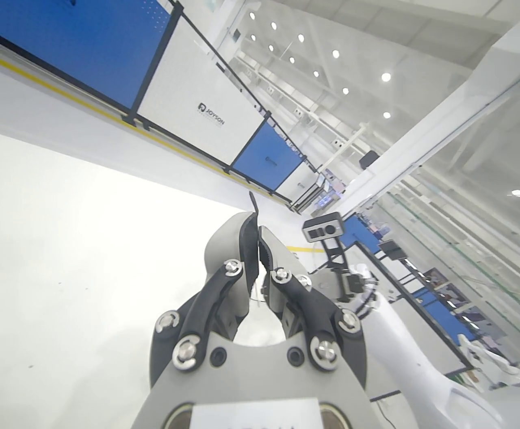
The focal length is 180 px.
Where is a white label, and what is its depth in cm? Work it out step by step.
Location: (286, 413)
Endpoints: (192, 413), (320, 413)
Size in the image = 320 - 192 = 128 px
True size ~ 3.6 cm
Distance from the camera = focal length * true size / size in the image = 180 * 3.6 / 128 = 5.1 cm
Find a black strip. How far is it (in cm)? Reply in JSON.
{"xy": [170, 26], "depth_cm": 140.5}
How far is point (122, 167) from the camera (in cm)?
126.3
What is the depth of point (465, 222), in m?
3.619
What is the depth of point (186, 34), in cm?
147.1
